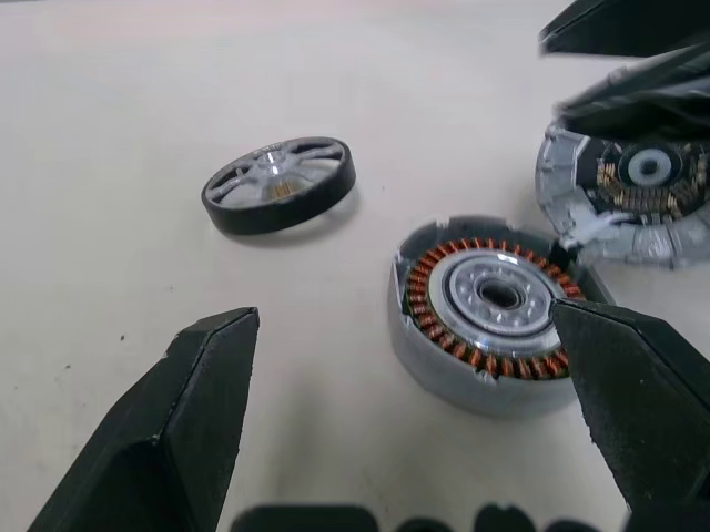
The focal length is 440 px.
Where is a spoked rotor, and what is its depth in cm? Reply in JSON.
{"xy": [281, 183], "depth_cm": 19.8}
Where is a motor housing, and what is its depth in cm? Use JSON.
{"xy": [488, 310], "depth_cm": 14.1}
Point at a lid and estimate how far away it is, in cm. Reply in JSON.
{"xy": [627, 195], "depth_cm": 15.2}
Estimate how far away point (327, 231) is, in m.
0.214
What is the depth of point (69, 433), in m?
0.139
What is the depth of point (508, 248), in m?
0.167
